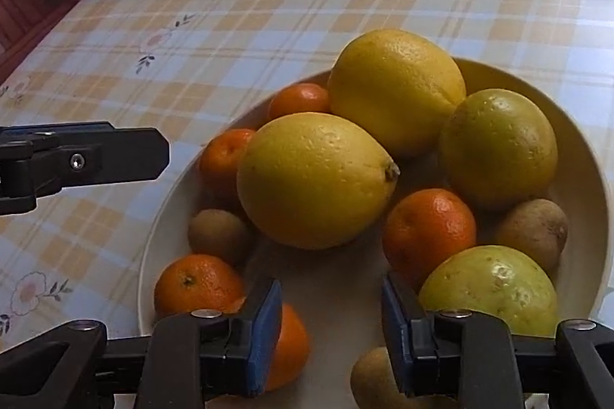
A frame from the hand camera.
Prompt: How wide does the hand have to open to take the large yellow citrus fruit @ (315, 178) (millimeters)? Tell me briefly.
Response: Close to 59 millimetres.

Prompt: Checking: how far is the large yellow citrus fruit @ (315, 178) from my camera right now (millimeters)? Tell me briefly.
Response: Maybe 207 millimetres.

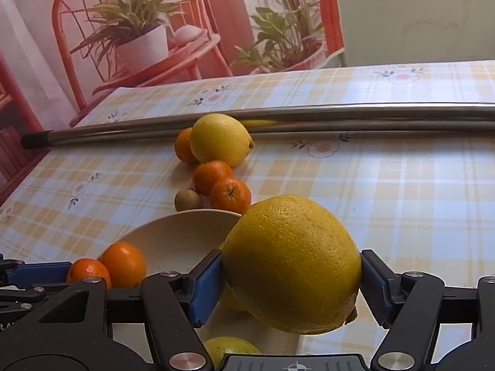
Prompt: How wide does the hand have to open to take the large lemon @ (291, 261) (millimeters)? Tell me briefly.
Response: Close to 53 millimetres.

Prompt: Checking: how far is the large lemon @ (291, 261) from my camera right now (millimeters)? Tell me briefly.
Response: Maybe 113 millimetres.

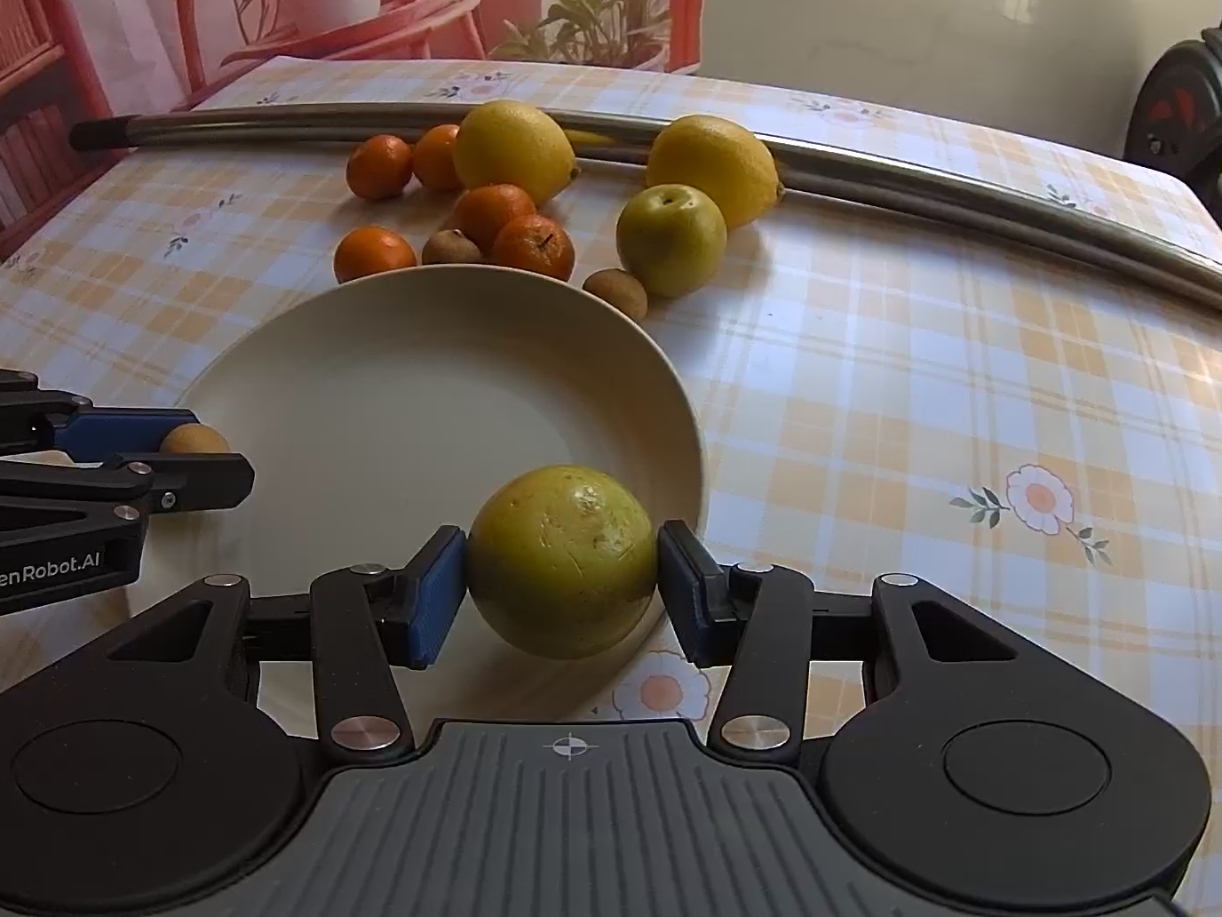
Prompt: How wide does the hand have to open to take the green apple @ (673, 225) (millimeters)? Tell me briefly.
Response: Close to 45 millimetres.

Prompt: Checking: how far is the green apple @ (673, 225) from my camera right now (millimeters)? Tell me briefly.
Response: Maybe 255 millimetres.

